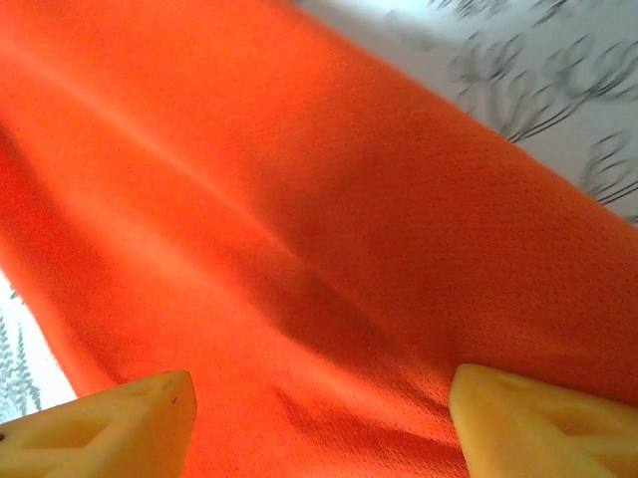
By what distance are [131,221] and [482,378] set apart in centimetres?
12.0

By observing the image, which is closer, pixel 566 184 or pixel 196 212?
pixel 566 184

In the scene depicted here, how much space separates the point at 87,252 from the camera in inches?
5.97

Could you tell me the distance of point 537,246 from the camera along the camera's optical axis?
0.263 feet

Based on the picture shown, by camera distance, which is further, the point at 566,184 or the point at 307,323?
the point at 307,323

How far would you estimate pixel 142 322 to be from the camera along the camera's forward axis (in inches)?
5.66

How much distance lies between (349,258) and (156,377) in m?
0.053

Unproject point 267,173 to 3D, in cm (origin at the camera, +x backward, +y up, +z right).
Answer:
(-10.6, 1.8, -1.5)

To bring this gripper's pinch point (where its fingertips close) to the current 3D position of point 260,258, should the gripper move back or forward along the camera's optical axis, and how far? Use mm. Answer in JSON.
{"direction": "forward", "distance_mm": 20}

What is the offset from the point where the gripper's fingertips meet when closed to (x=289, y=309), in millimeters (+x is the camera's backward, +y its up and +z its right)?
(-17, 16, -10)

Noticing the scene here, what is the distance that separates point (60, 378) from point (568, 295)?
8.28 inches

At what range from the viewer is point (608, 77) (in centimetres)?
7.3

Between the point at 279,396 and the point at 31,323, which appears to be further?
the point at 31,323

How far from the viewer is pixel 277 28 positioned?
0.327ft

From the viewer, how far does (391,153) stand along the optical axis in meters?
0.092

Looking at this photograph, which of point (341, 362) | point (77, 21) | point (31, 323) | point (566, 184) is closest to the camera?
point (566, 184)

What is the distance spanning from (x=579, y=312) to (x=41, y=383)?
23.1 centimetres

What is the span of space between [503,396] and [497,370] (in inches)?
0.52

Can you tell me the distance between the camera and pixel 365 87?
0.301 ft

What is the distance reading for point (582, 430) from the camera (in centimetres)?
6.8

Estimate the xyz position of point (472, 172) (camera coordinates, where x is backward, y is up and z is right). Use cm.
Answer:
(-8.4, 1.4, 3.3)

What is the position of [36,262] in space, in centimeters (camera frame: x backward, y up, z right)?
(-15.9, -1.0, -11.8)

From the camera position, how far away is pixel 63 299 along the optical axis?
156 millimetres

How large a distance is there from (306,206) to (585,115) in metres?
0.064

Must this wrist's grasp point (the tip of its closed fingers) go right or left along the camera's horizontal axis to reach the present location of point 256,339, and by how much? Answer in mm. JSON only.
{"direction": "left", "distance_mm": 21}

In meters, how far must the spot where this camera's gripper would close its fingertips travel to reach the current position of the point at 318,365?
0.015

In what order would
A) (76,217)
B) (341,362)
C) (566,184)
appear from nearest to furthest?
(566,184)
(341,362)
(76,217)
